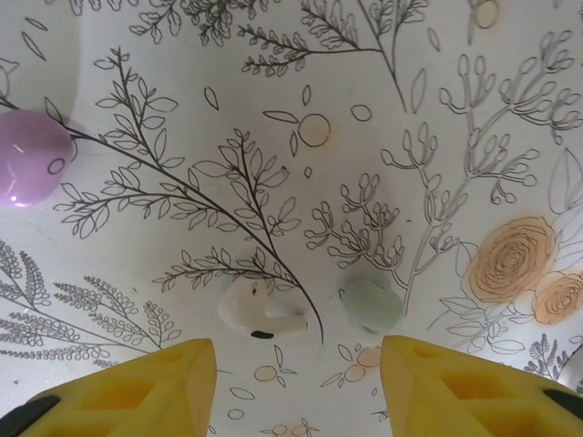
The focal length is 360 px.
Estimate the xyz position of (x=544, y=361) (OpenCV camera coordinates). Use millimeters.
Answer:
(122, 70, 172)

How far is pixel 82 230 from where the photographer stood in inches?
3.65

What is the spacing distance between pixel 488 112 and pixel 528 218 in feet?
0.16

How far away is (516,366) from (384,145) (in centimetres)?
13.9

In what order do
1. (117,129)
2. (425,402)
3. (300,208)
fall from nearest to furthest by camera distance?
(425,402) < (117,129) < (300,208)

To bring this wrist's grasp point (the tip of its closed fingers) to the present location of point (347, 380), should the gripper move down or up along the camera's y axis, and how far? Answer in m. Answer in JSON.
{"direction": "down", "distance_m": 0.030}

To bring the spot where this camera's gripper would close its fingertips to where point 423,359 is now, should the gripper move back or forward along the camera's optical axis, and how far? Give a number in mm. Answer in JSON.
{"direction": "back", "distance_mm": 17}

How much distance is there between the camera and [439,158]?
0.358ft

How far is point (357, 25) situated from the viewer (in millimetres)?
87

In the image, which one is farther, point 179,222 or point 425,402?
point 179,222

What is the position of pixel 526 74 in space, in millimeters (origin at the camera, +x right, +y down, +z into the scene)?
(68, -42, 104)

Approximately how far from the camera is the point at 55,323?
0.336 ft

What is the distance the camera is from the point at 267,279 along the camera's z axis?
0.11m

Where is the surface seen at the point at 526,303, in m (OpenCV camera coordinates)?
(0.099, 0.036, 0.150)

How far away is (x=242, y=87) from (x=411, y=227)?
0.227 feet

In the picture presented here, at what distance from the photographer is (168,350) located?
8.3 cm

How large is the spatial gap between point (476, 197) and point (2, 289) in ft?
0.47

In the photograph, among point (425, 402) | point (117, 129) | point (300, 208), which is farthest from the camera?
point (300, 208)

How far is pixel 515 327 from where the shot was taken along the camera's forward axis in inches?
6.09

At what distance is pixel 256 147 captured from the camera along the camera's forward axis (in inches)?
3.72

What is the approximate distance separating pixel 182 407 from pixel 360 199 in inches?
2.83

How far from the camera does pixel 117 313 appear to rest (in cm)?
10.6

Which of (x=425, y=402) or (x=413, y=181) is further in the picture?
(x=413, y=181)

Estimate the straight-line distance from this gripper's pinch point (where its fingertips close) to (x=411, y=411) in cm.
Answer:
3.1

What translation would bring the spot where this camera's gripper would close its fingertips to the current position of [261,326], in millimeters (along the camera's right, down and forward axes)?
(-11, -3, 14)

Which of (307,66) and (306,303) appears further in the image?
(306,303)
